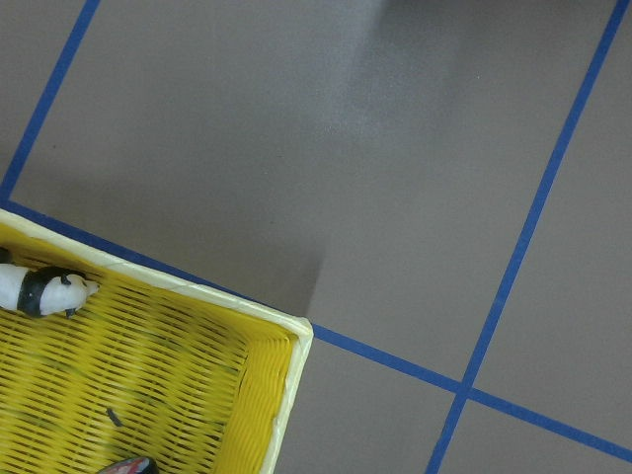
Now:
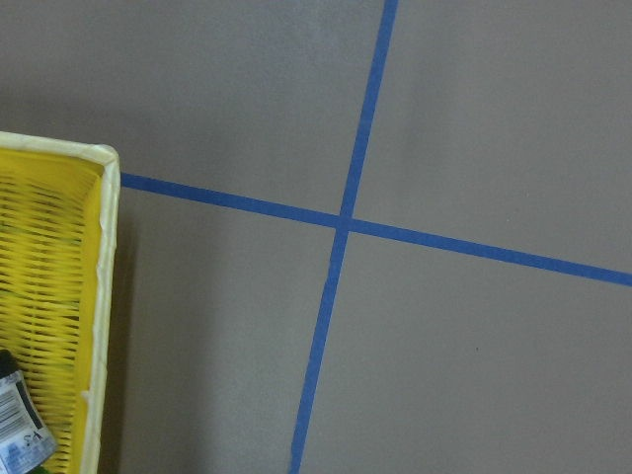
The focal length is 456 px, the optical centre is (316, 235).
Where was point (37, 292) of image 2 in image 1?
[187, 409]
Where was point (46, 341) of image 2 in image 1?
[186, 454]
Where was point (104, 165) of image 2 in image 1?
[299, 336]
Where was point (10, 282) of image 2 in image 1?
[165, 394]
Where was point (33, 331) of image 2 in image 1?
[175, 443]
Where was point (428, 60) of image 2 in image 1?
[563, 258]
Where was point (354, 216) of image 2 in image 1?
[474, 386]
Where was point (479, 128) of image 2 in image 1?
[598, 326]
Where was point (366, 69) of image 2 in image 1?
[508, 257]
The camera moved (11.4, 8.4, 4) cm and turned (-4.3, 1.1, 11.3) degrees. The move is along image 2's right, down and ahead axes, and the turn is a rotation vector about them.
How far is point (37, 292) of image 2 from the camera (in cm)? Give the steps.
Match in image 1: (187, 409)
Lens distortion: small
Corrected for the turn = (187, 409) rotated by (4.3, -1.1, -11.3) degrees = (214, 394)
Disparity in x = 214 - 37 = 177 px
Pixels from centre = 214 - 316 = -102 px
Depth = (focal length * move right - pixels from centre * move ahead) / disparity = (456 * 11.4 - (-102) * 4) / 177 = (5198.4 - (-408)) / 177 = 5606.4 / 177 = 31.7 cm
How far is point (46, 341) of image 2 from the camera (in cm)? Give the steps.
Match in image 1: (186, 454)
Lens distortion: small
Corrected for the turn = (186, 454) rotated by (4.3, -1.1, -11.3) degrees = (222, 435)
Disparity in x = 222 - 46 = 176 px
Pixels from centre = 222 - 316 = -94 px
Depth = (focal length * move right - pixels from centre * move ahead) / disparity = (456 * 11.4 - (-94) * 4) / 176 = (5198.4 - (-376)) / 176 = 5574.4 / 176 = 31.7 cm
